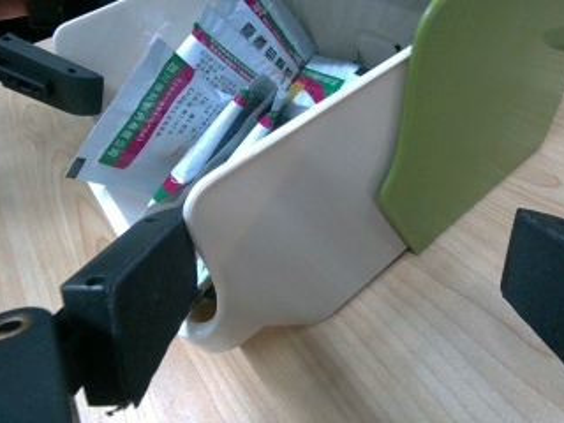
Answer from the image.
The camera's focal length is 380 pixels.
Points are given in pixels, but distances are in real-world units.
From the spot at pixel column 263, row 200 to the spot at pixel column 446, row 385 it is 12 cm.
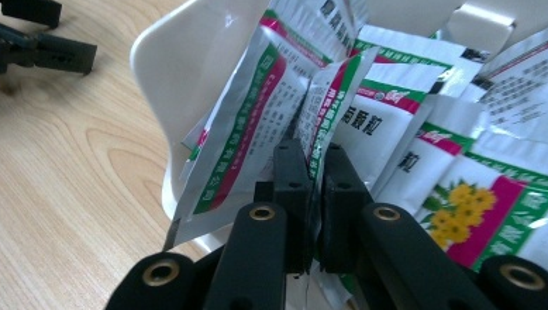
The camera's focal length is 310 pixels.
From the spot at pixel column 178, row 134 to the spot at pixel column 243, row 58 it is 4 cm.
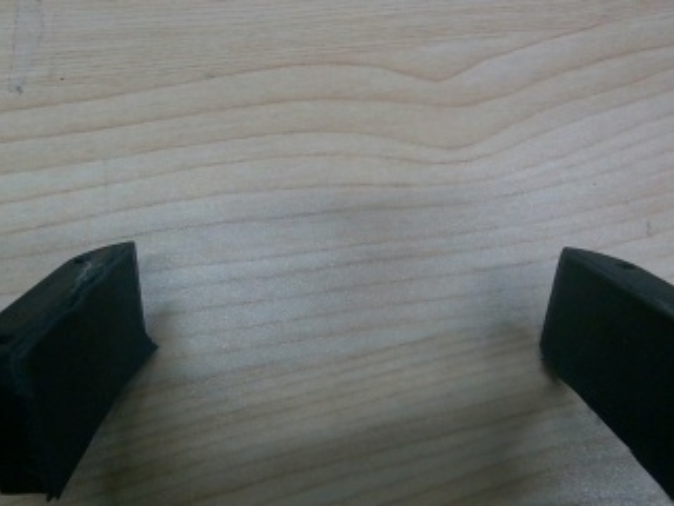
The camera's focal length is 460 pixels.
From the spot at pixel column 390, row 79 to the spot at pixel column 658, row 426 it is 11 cm.
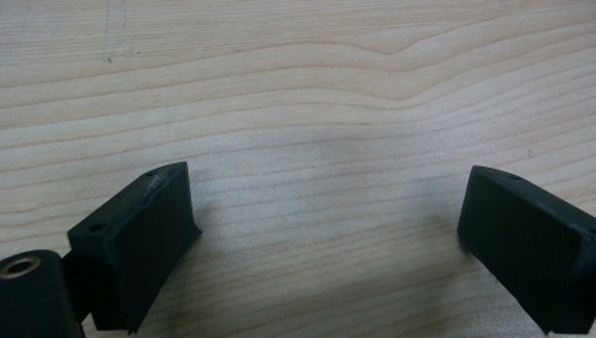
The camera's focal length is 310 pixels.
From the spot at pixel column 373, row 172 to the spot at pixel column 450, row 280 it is 4 cm.
